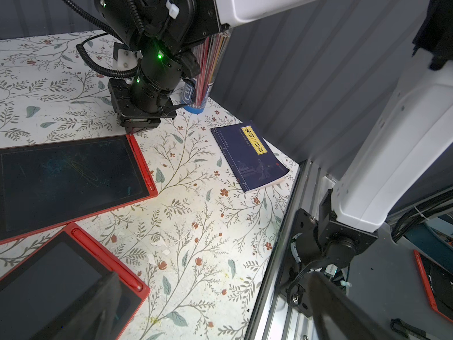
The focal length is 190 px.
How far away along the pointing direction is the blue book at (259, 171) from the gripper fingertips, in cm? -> ~34.9 centimeters
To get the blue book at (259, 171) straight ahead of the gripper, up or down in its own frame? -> Down
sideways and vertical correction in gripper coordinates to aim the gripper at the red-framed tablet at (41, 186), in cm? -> 25.1 centimeters to the left, then 5.9 centimeters down
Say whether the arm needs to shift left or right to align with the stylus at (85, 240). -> Left
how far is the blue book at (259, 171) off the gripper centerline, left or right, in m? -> 0.112 meters to the right
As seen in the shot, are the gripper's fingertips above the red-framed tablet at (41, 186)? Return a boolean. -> False
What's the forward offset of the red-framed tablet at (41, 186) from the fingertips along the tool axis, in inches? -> ~7.1 inches
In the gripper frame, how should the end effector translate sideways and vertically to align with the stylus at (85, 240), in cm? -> 17.3 centimeters to the left, then 11.0 centimeters down
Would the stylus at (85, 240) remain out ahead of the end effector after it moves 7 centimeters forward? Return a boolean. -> True
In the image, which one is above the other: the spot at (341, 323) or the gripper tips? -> The gripper tips
